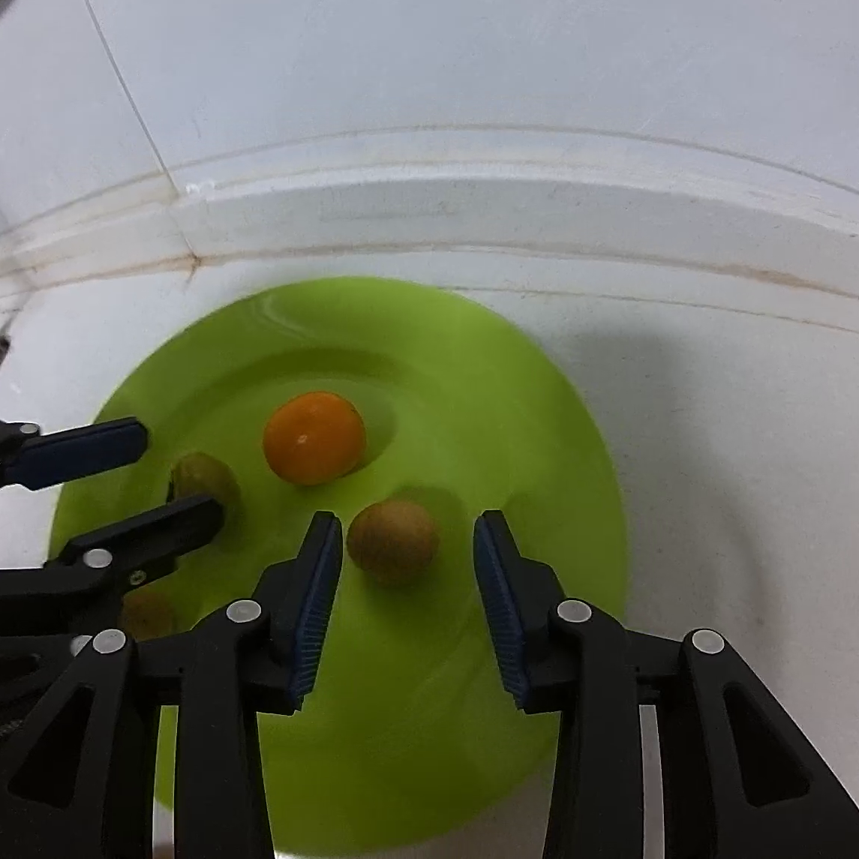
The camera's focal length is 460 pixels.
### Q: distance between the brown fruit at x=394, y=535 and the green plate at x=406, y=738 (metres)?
0.061 metres.

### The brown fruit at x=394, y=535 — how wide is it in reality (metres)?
0.024 metres.

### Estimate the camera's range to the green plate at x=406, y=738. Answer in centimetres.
10.4 centimetres.

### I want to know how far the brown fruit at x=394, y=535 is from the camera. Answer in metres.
0.120 metres.

